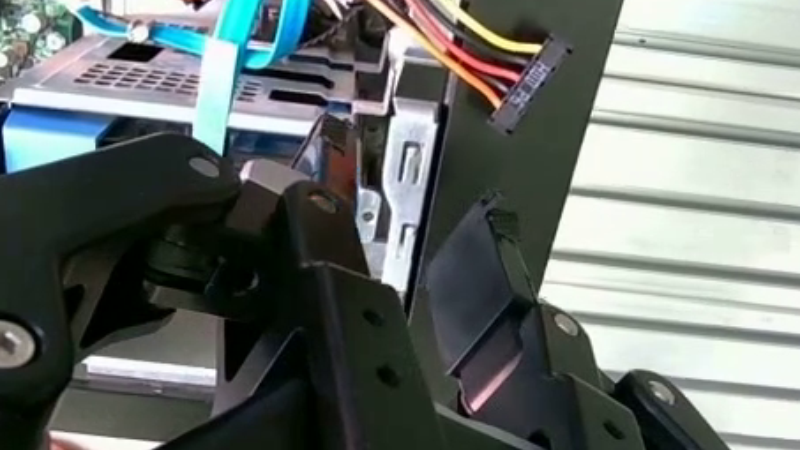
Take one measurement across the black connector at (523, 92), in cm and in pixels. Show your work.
Physical size ≈ 2.4 cm
Edge pixels: (498, 129), (562, 40)
Apparent size = √((562 - 498)² + (129 - 40)²) = 110 px
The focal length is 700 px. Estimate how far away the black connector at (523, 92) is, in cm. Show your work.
Depth = focal length × physical size / apparent size = 700 × 2.4 / 110 = 15.3 cm
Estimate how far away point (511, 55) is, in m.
0.162
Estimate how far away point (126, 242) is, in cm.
9.2
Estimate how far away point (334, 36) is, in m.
0.293
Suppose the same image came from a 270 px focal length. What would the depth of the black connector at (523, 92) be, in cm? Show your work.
Depth = focal length × physical size / apparent size = 270 × 2.4 / 110 = 5.9 cm
